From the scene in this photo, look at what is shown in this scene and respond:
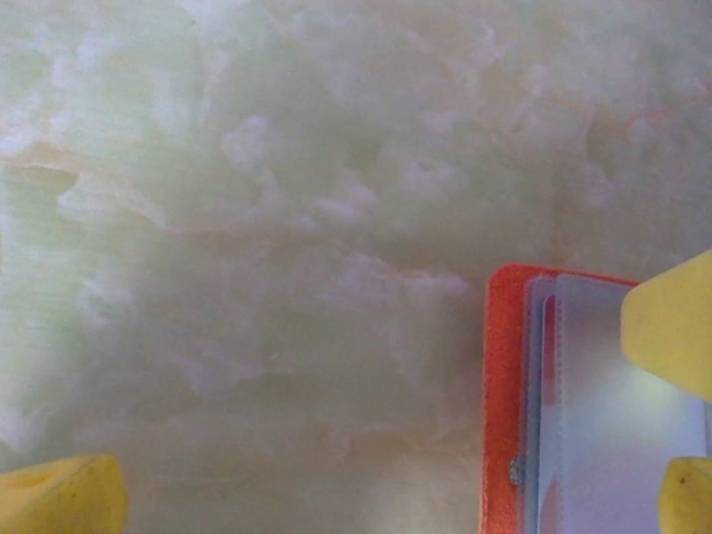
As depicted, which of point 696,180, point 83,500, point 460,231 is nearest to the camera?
point 83,500

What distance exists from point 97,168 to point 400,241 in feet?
0.256

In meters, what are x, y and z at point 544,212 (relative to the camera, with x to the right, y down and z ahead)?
(0.057, -0.016, 0.161)

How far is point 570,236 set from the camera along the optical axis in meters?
0.161

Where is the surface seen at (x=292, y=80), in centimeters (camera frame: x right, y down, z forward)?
(-1.7, -5.1, 15.1)

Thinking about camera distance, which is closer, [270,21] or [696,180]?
[270,21]

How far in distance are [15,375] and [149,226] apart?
0.143 feet

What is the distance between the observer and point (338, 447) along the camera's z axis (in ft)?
0.437

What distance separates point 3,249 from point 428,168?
0.354 ft

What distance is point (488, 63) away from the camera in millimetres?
167

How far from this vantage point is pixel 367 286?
0.471ft

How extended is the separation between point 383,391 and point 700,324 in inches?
2.94

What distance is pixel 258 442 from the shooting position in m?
0.129

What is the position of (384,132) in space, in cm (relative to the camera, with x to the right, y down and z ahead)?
(0.8, -3.8, 15.4)

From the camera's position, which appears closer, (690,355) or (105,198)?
(690,355)

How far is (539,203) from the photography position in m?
0.161

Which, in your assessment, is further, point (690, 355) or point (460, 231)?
point (460, 231)

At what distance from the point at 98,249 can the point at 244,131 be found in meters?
0.047

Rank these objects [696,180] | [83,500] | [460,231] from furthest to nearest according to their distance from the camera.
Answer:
[696,180] → [460,231] → [83,500]

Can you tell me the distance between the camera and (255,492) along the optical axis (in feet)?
0.416

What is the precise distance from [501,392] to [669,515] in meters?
0.053

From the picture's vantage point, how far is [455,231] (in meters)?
0.153

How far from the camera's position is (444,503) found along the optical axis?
136mm
